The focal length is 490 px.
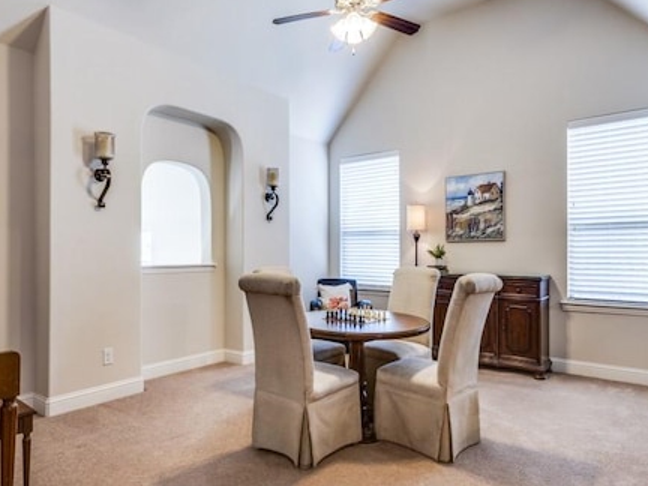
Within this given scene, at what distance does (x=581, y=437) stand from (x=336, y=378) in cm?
168

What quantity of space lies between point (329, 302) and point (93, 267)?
1.87 metres

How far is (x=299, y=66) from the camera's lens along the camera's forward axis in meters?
5.36

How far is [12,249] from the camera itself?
3652 millimetres

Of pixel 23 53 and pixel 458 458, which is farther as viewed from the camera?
pixel 23 53

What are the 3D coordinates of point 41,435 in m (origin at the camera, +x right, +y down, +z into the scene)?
(-1.85, 1.26, 3.14)

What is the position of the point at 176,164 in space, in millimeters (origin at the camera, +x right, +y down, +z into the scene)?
(-1480, -784, 4858)

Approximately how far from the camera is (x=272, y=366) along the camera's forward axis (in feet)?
9.32

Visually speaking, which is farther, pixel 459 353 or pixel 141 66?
pixel 141 66

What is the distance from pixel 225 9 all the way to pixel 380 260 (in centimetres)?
335

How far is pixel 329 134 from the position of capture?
651 centimetres

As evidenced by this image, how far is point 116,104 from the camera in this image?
3.97m

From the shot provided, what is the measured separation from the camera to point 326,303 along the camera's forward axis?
378 centimetres

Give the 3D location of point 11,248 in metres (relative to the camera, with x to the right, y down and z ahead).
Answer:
(-2.37, 0.04, 3.64)

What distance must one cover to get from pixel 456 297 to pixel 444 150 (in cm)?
327

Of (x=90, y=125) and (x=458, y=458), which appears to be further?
(x=90, y=125)

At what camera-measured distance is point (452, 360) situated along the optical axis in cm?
278

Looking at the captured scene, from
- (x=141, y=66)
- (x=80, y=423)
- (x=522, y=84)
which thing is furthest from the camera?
(x=522, y=84)

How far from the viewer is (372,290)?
20.5ft

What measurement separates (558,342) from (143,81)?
4570 millimetres

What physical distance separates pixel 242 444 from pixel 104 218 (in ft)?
6.88

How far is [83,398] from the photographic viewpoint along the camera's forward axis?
3701mm

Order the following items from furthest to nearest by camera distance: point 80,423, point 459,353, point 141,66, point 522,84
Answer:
point 522,84, point 141,66, point 80,423, point 459,353
